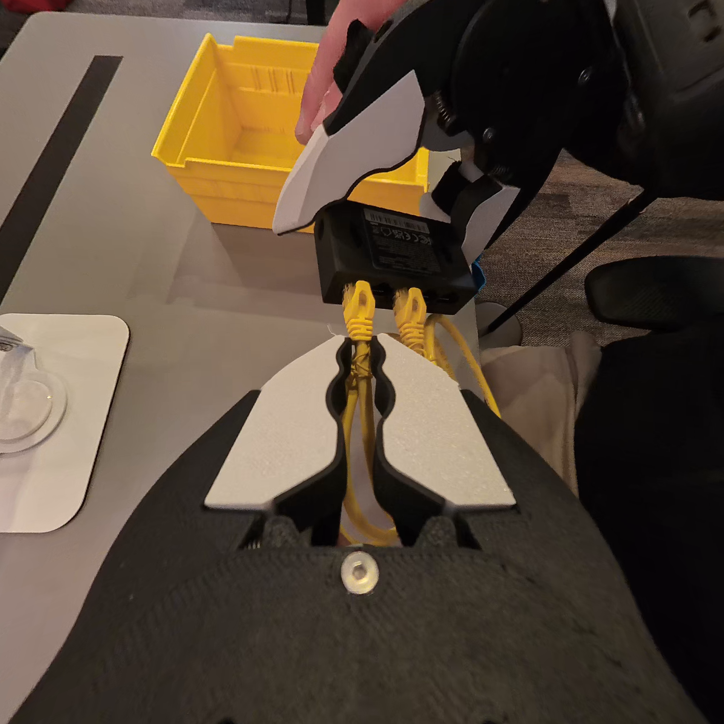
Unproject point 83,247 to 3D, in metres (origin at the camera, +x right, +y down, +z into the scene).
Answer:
(-0.359, -0.147, 0.391)

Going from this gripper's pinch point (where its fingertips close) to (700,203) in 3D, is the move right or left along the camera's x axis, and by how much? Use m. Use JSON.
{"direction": "right", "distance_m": 1.535}

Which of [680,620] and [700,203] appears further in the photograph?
[700,203]

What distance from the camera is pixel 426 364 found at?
0.106 m

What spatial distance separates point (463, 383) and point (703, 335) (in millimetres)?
199

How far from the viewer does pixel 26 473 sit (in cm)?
30.0

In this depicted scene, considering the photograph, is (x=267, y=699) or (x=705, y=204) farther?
(x=705, y=204)

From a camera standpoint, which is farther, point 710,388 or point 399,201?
point 399,201

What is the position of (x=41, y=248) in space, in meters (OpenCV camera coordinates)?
(-0.410, -0.145, 0.389)

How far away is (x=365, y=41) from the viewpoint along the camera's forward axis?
0.396ft

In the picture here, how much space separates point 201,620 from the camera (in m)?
0.044

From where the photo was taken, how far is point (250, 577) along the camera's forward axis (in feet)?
0.159

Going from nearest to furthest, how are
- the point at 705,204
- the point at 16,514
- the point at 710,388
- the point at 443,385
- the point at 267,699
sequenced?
the point at 267,699
the point at 443,385
the point at 710,388
the point at 16,514
the point at 705,204

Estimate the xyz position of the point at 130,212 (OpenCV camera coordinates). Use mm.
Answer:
(-313, -203, 411)

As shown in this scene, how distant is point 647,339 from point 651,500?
149 millimetres

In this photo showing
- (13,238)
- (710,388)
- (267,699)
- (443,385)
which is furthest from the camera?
(13,238)

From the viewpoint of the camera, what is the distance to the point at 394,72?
0.116 metres

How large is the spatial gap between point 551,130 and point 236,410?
18.5 cm

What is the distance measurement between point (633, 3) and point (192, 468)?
16.5cm

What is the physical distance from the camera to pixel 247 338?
0.358m

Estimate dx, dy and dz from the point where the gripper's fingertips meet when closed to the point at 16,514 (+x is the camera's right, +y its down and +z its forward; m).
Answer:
(-0.329, 0.155, 0.146)

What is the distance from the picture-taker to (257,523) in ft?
0.198

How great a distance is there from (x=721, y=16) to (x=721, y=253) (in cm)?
193.1

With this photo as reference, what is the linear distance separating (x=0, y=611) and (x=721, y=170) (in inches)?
20.70

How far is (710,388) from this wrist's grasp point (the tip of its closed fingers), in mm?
272

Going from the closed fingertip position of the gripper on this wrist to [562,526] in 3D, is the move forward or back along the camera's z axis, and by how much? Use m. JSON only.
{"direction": "back", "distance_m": 0.084}

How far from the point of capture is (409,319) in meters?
0.148
